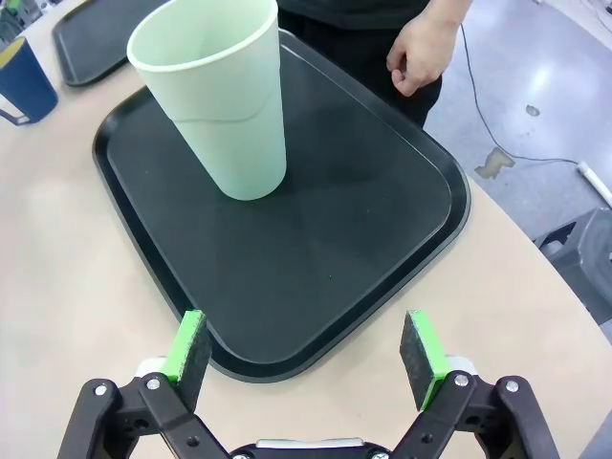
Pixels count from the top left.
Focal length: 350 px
Give me the depth of pixel [315, 427]. (in m) Answer: 0.233 m
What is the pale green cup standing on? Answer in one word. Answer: Tray
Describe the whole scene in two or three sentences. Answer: A pale green cup stands on a black tray on a light-coloured table, with a blue mug and another dark tray toward the upper left. A person in dark clothes stands behind the table, with one hand visible. The gripper's two fingers, with bright green edges, reach in from the bottom of the view.
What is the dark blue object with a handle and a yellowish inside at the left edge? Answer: It is a mug.
What distance separates the green tumbler @ [215, 106] from the camera in m? Answer: 0.178 m
